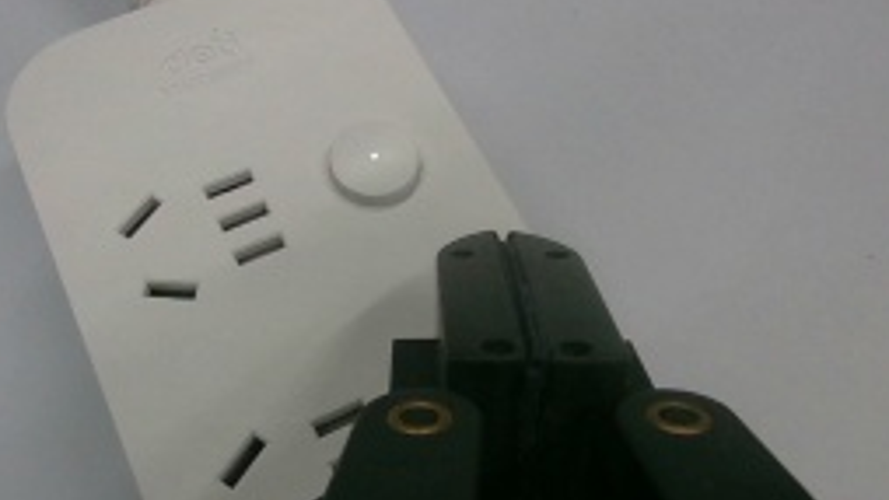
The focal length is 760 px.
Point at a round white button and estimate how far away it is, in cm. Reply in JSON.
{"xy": [376, 166], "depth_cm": 12.3}
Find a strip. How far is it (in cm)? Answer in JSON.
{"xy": [232, 246], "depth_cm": 11.8}
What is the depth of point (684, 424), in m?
0.077
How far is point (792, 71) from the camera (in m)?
0.176
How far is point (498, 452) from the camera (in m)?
0.084
